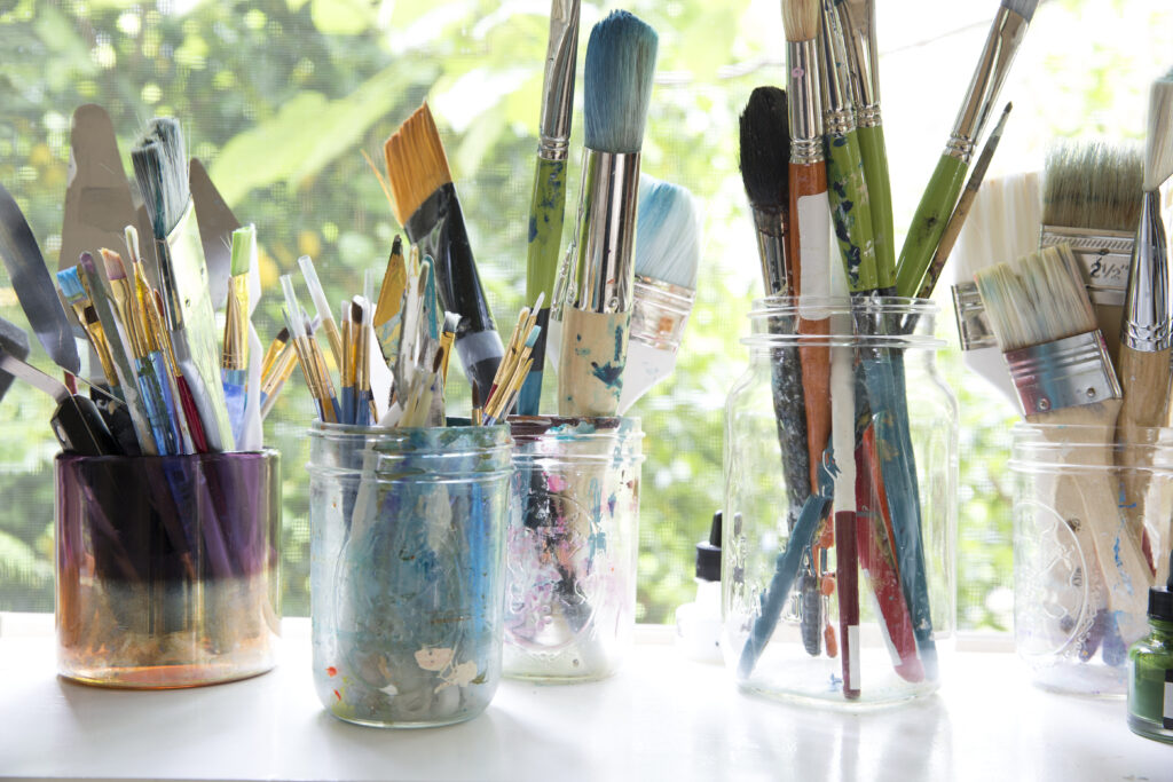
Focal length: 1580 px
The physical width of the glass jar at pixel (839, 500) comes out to 10 cm.
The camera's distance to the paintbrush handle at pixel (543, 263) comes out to 74 cm.
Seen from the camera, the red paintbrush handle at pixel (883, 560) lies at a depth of 69 cm.
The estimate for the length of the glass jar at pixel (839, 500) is 18 cm.
